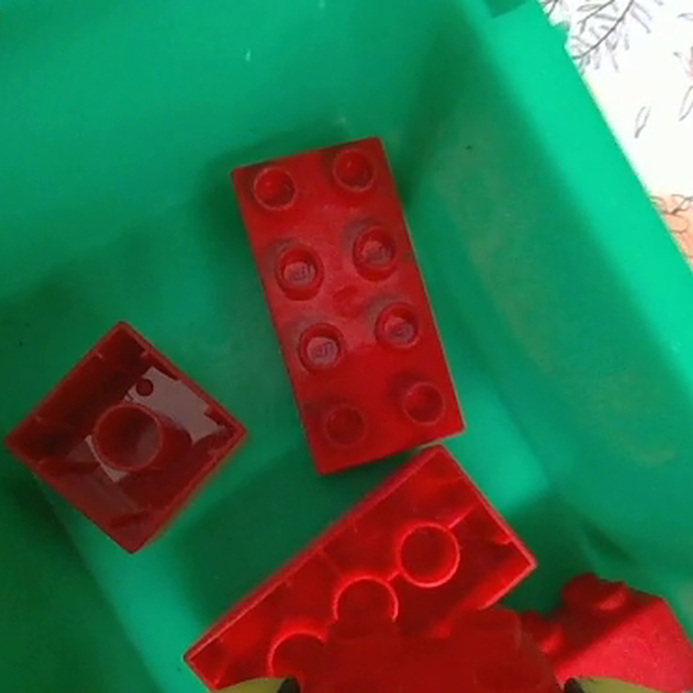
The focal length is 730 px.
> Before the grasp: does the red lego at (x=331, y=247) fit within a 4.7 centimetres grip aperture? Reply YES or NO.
YES.
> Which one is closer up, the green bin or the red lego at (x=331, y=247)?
The green bin.
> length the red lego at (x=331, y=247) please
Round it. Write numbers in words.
Six centimetres.
